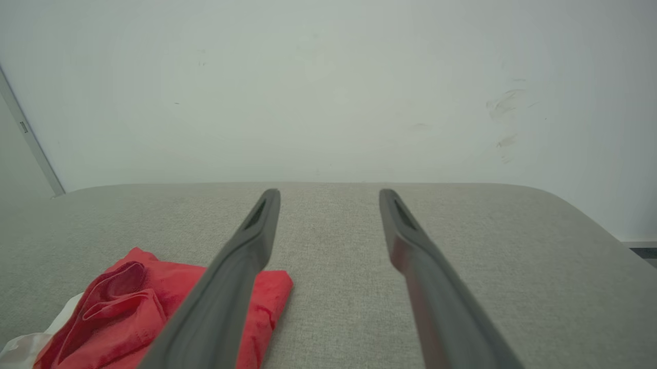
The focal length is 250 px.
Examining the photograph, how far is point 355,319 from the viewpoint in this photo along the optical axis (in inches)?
9.02

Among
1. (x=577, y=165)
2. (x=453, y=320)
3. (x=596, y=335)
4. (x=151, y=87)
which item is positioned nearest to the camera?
(x=453, y=320)

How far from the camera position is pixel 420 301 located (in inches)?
2.72

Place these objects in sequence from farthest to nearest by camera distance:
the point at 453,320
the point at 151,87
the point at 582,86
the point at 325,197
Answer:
the point at 151,87 → the point at 582,86 → the point at 325,197 → the point at 453,320

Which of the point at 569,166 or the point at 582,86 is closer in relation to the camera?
the point at 582,86

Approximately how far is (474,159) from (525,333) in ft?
1.72

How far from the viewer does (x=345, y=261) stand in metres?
0.29

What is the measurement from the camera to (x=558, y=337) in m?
0.20

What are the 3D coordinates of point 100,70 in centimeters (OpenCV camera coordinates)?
(-65.0, -32.2, 69.5)

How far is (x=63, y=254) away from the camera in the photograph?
0.34m

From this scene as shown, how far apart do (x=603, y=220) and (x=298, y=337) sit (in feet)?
3.00

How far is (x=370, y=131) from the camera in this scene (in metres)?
0.66

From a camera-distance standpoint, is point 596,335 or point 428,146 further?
point 428,146

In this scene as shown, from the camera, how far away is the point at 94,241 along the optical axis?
367mm

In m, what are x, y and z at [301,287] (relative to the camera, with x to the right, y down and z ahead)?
(-0.027, 0.112, 0.263)

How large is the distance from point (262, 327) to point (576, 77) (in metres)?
0.78

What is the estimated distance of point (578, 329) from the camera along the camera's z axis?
0.20 metres

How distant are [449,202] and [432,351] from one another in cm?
38.4

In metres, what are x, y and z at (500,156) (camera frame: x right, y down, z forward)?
(0.447, -0.067, 0.630)

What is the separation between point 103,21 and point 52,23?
18.8cm

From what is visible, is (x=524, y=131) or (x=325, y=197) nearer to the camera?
(x=325, y=197)

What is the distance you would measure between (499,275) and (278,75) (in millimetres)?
603

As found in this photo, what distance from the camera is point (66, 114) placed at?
774 millimetres
